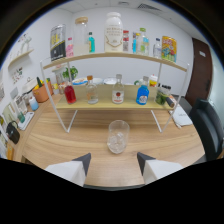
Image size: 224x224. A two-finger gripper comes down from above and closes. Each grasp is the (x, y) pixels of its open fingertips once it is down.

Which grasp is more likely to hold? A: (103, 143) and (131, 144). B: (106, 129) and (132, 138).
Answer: B

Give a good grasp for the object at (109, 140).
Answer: [[105, 132], [131, 134]]

